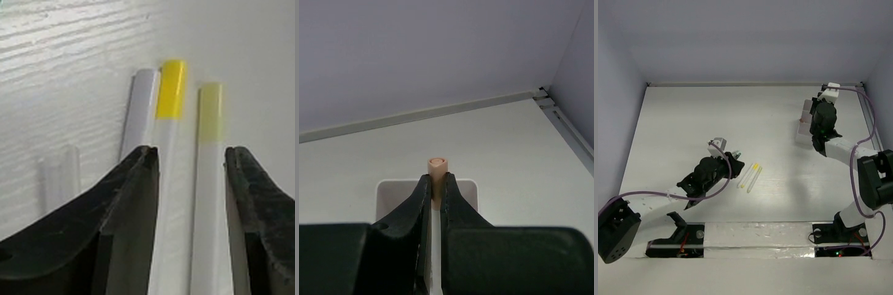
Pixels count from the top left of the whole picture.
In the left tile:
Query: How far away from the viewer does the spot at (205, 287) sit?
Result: about 24.5 centimeters
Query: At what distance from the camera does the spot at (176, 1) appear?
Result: about 26.9 centimeters
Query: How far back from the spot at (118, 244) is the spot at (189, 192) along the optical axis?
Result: about 15.8 centimeters
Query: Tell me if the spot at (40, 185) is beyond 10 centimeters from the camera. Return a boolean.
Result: true
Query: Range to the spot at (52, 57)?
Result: about 23.7 centimeters
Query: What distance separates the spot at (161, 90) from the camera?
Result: about 25.5 centimeters
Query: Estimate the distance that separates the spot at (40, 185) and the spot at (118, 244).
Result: about 13.6 centimeters
